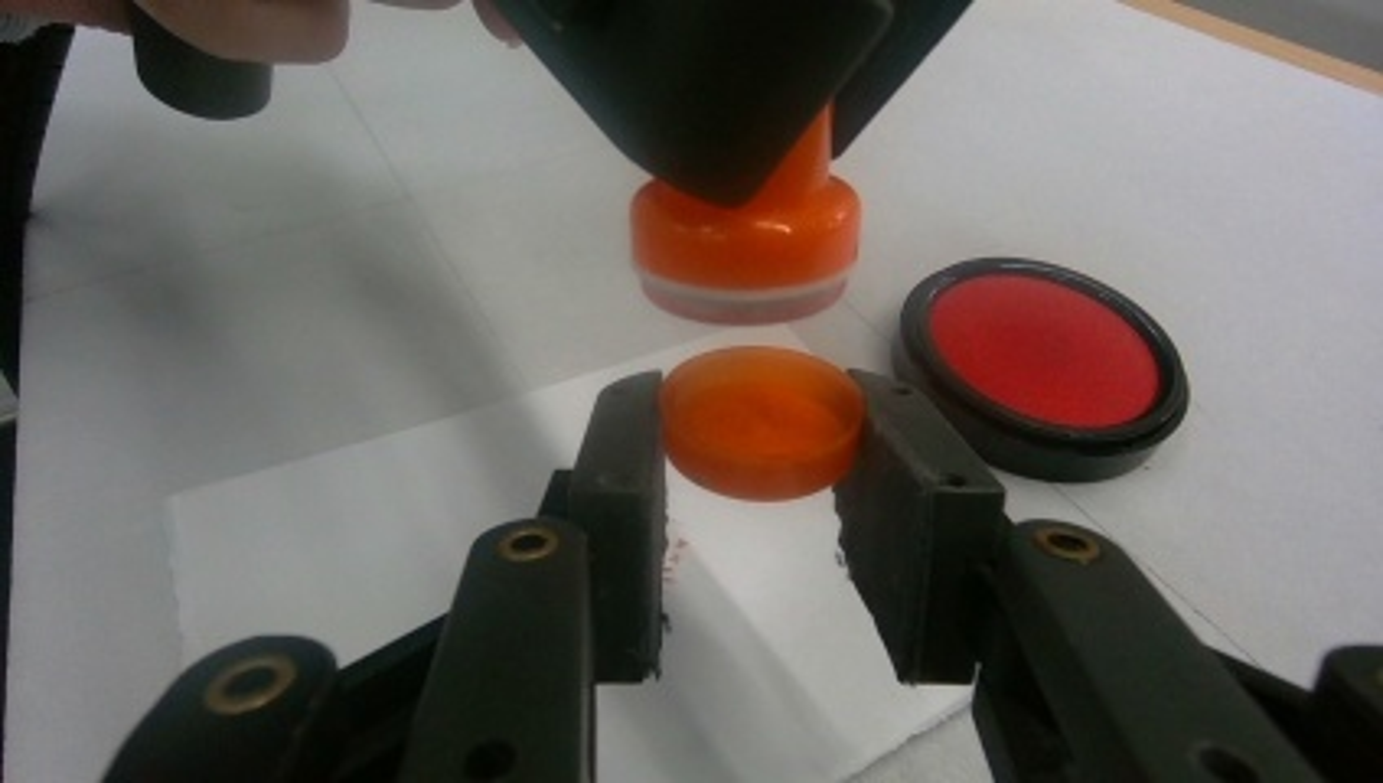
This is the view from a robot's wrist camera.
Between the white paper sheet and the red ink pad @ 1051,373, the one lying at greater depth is the red ink pad.
